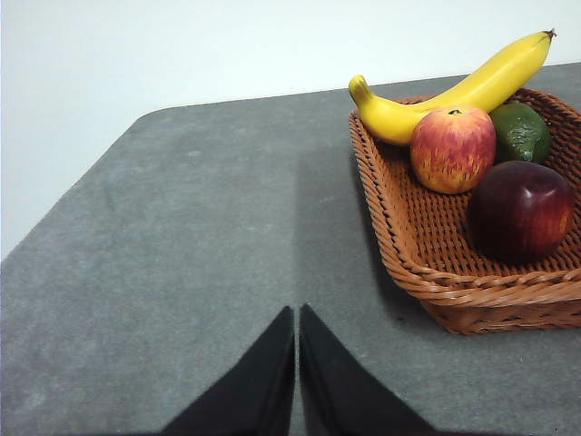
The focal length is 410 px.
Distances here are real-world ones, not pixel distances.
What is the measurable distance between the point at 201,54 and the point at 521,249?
580 mm

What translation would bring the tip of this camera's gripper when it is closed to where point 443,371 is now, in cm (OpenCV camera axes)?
(8.1, 5.6, 10.9)

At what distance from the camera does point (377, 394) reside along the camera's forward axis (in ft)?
0.25

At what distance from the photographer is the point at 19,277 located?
0.35 metres

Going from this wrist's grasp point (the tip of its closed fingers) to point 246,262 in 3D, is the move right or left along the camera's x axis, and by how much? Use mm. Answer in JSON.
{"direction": "left", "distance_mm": 42}

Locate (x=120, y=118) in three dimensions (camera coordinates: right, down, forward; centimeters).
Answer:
(-30.8, -17.5, 72.2)

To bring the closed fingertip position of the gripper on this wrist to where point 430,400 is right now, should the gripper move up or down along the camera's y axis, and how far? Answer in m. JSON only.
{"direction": "down", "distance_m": 0.067}

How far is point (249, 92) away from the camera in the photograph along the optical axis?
0.70 m

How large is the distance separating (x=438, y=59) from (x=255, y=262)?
0.53m

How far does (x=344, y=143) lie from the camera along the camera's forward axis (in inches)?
19.94

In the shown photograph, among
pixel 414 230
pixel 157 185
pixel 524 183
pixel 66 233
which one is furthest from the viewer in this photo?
pixel 157 185

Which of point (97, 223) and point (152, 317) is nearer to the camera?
point (152, 317)

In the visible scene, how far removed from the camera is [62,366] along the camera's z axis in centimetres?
26.4

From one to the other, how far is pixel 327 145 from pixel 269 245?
0.21 metres

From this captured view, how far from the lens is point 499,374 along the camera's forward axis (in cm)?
22.7

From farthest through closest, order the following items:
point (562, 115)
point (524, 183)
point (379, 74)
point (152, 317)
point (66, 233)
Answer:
1. point (379, 74)
2. point (66, 233)
3. point (562, 115)
4. point (152, 317)
5. point (524, 183)

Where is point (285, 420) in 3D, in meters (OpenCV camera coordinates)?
(-0.003, 0.049, 0.102)

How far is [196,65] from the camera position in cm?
67.9

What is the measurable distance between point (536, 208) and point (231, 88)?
557 mm

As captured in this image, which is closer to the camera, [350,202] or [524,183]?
[524,183]

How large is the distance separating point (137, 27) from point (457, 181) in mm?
560

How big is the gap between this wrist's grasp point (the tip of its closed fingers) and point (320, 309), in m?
0.16

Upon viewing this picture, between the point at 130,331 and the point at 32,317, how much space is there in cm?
8.4

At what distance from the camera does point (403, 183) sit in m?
0.39

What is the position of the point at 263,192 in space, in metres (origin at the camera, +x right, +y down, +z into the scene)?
(-0.035, -0.028, 0.428)

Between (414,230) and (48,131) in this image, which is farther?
(48,131)

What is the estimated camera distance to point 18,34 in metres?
0.65
